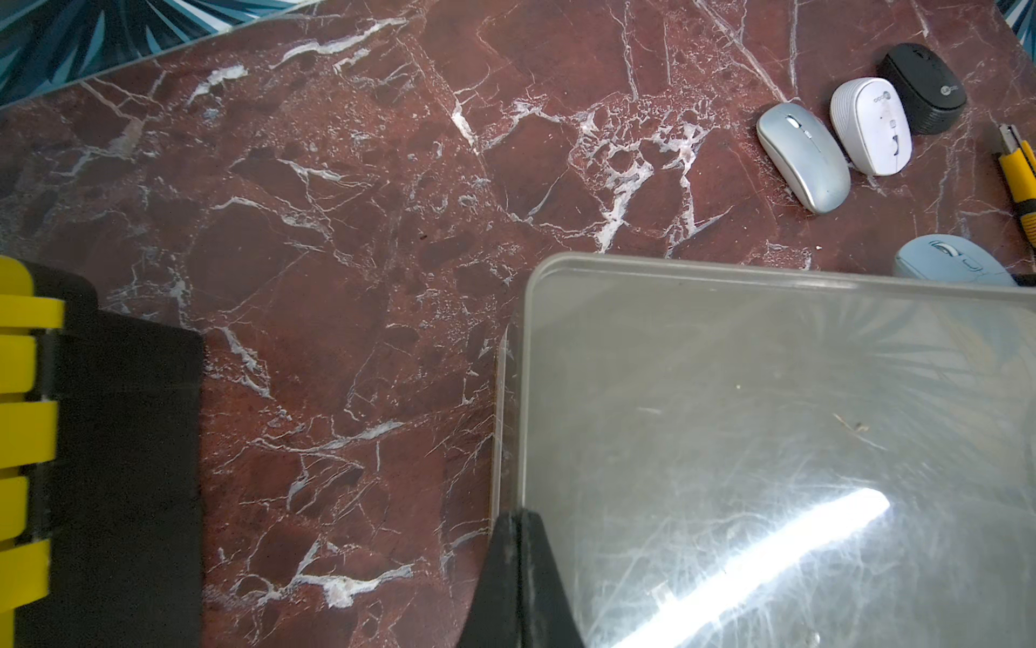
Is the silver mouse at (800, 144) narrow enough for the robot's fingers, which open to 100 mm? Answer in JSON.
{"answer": true}

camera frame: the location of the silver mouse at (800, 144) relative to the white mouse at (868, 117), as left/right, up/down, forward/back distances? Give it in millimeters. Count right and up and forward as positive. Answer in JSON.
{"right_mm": -73, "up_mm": -28, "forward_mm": -7}

